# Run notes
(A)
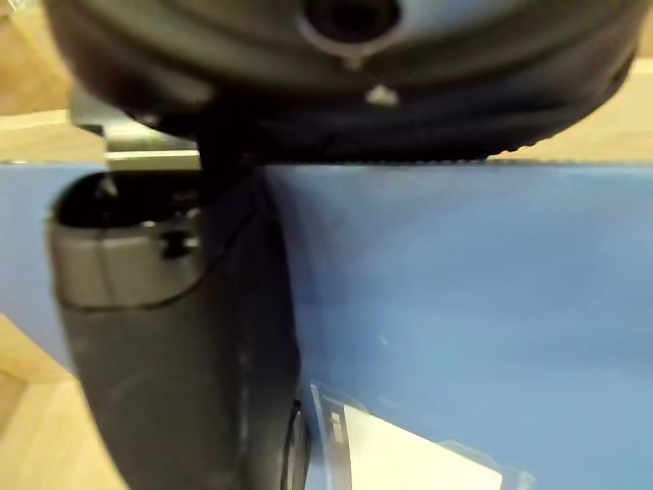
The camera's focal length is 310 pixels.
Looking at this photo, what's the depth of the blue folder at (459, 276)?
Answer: From where the picture was taken, the blue folder at (459, 276) is about 7 centimeters away.
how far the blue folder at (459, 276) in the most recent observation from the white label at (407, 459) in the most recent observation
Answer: From the blue folder at (459, 276) in the most recent observation to the white label at (407, 459) in the most recent observation it is 8 centimeters.
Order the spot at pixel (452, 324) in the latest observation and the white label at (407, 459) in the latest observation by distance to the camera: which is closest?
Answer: Between the spot at pixel (452, 324) in the latest observation and the white label at (407, 459) in the latest observation, the one more in the foreground is the spot at pixel (452, 324) in the latest observation.
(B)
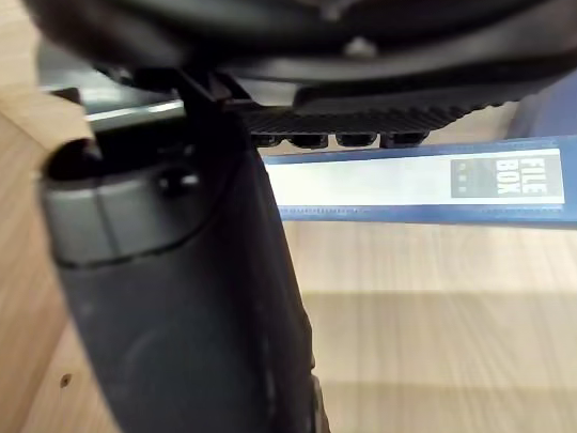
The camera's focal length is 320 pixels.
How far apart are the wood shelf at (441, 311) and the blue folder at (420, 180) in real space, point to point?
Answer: The wood shelf at (441, 311) and the blue folder at (420, 180) are 19 centimeters apart.
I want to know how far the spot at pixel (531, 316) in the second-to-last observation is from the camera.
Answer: The camera's distance to the spot at pixel (531, 316) in the second-to-last observation comes out to 7 centimeters.
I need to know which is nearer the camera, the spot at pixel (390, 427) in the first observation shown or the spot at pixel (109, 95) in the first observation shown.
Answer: Between the spot at pixel (390, 427) in the first observation shown and the spot at pixel (109, 95) in the first observation shown, the lens is nearest to the spot at pixel (109, 95) in the first observation shown.
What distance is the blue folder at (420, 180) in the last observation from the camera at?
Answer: From where the picture was taken, the blue folder at (420, 180) in the last observation is about 13 centimeters away.
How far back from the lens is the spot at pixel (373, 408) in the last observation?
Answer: The depth at the spot at pixel (373, 408) in the last observation is 26 centimeters.
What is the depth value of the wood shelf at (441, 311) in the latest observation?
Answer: From where the picture was taken, the wood shelf at (441, 311) in the latest observation is about 27 centimeters away.
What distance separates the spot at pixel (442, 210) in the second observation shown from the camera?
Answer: The distance from the camera to the spot at pixel (442, 210) in the second observation shown is 12 centimeters.
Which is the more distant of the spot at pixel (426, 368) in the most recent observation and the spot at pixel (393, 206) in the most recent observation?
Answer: Of the spot at pixel (426, 368) in the most recent observation and the spot at pixel (393, 206) in the most recent observation, the more distant from the viewpoint is the spot at pixel (426, 368) in the most recent observation.
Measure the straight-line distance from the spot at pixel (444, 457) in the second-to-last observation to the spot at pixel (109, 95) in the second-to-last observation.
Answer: Measured point to point, the spot at pixel (444, 457) in the second-to-last observation and the spot at pixel (109, 95) in the second-to-last observation are 13 centimeters apart.
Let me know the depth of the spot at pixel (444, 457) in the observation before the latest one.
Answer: The camera sees the spot at pixel (444, 457) in the observation before the latest one at a depth of 10 centimeters.
